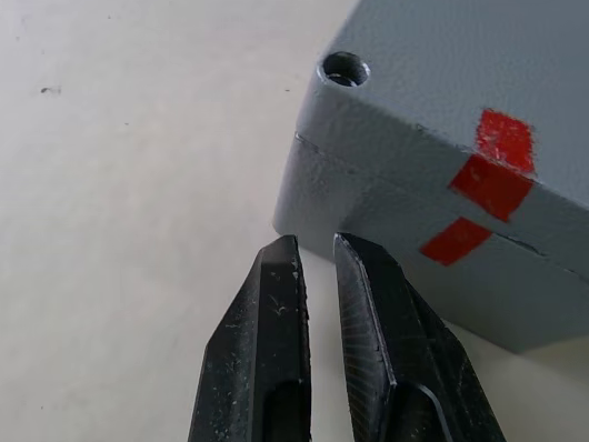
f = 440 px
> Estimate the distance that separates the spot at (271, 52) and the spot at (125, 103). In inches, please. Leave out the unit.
2.1
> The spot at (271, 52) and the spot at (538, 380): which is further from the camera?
spot at (271, 52)
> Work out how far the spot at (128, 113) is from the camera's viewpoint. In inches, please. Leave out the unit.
5.0
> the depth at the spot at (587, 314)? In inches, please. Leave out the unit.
3.5
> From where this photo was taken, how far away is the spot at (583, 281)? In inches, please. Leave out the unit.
3.2
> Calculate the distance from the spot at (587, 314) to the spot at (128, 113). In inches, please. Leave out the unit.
4.9
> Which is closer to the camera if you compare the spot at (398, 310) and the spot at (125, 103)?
spot at (398, 310)
